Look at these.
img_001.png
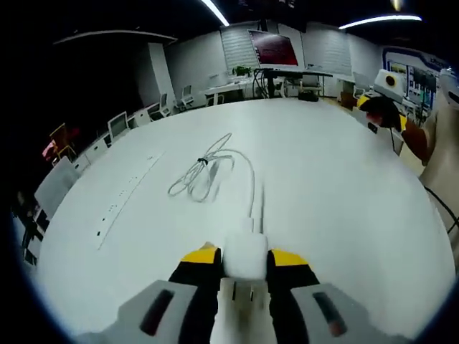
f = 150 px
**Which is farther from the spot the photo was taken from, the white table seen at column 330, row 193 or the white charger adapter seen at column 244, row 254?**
white table

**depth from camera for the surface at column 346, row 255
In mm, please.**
110

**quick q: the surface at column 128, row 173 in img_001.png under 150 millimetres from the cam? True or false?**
False.

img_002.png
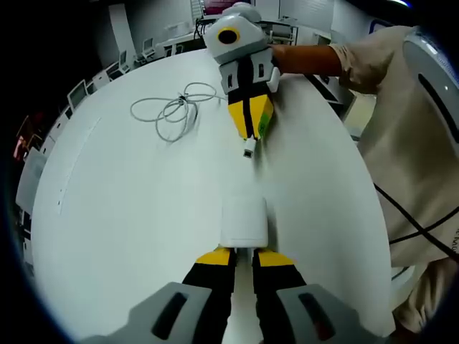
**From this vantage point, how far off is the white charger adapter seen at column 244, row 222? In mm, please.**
101

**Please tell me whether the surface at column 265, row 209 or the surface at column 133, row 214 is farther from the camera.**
surface at column 133, row 214

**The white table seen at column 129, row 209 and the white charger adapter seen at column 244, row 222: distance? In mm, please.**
148

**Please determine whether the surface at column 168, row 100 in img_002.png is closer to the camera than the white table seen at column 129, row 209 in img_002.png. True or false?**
False.

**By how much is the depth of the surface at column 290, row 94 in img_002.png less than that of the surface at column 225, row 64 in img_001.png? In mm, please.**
3141

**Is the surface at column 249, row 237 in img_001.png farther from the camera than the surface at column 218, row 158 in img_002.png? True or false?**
False.

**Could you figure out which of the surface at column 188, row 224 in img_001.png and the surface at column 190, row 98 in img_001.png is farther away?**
surface at column 190, row 98 in img_001.png

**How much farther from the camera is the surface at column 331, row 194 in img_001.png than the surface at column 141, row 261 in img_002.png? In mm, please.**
58

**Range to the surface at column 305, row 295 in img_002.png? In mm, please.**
47

